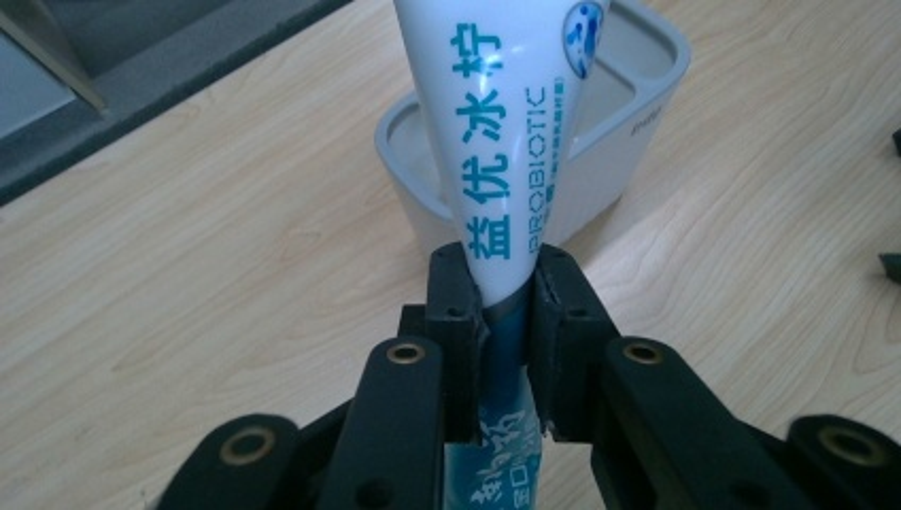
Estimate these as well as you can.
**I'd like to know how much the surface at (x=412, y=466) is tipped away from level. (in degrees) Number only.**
47

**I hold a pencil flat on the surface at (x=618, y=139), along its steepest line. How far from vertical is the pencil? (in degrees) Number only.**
2

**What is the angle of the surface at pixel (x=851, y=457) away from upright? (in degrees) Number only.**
39

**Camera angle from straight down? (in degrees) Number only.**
25

